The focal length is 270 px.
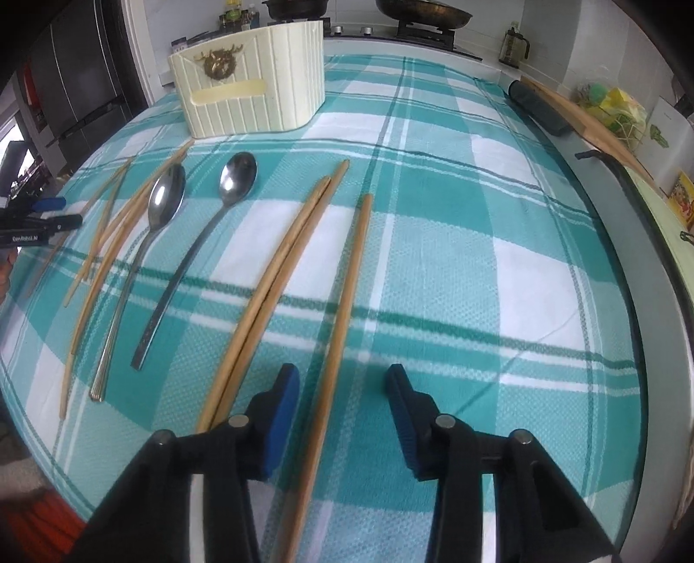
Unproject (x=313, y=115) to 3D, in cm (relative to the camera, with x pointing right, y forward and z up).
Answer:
(-3.4, 25.8, 21.7)

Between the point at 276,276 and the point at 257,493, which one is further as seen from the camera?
the point at 276,276

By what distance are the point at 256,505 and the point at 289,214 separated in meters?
0.176

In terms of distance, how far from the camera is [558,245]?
0.546ft

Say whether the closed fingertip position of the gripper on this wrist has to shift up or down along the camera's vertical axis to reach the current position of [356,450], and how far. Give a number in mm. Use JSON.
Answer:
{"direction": "down", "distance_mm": 32}

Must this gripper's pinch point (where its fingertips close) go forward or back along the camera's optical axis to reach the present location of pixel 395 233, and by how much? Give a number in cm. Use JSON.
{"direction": "forward", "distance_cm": 3.7}

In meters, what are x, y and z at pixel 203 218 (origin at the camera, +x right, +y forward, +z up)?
(-0.106, 0.177, 0.061)

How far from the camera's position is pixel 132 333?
0.132 metres

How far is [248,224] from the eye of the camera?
17.2 cm

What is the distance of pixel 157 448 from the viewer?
0.188 feet

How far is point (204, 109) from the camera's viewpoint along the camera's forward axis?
0.212 metres

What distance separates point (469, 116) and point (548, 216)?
20.7 centimetres

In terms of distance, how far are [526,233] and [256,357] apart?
0.211 meters

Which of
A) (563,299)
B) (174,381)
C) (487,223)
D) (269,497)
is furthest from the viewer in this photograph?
(487,223)

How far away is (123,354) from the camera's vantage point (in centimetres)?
12.4

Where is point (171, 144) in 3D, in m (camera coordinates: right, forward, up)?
(-0.223, 0.252, 0.203)

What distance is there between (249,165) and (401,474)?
0.722 ft

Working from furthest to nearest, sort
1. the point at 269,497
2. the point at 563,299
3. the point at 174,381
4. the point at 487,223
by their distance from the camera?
the point at 487,223
the point at 563,299
the point at 174,381
the point at 269,497

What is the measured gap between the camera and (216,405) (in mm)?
113

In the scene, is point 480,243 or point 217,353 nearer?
point 217,353

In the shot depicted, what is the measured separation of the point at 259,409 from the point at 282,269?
8.8 centimetres

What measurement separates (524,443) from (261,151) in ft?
0.926

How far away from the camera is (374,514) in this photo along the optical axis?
0.090 meters

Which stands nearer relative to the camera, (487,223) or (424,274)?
(424,274)

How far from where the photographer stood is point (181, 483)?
0.055m

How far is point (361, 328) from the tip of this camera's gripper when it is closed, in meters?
0.024

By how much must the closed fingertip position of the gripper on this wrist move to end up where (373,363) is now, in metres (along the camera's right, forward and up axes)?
(0.014, -0.002, 0.005)
